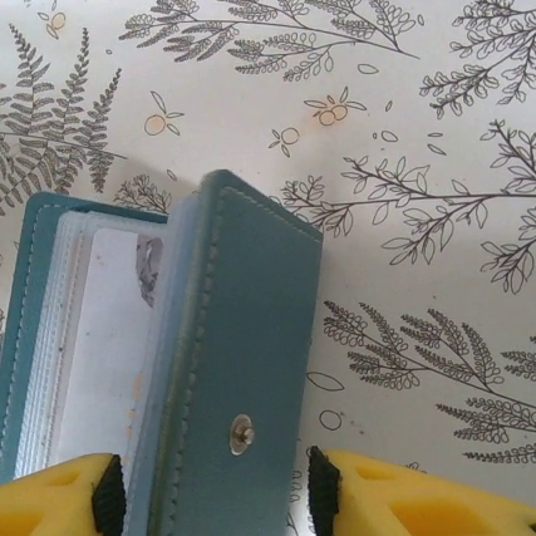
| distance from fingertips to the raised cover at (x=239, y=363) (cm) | 2.3 |
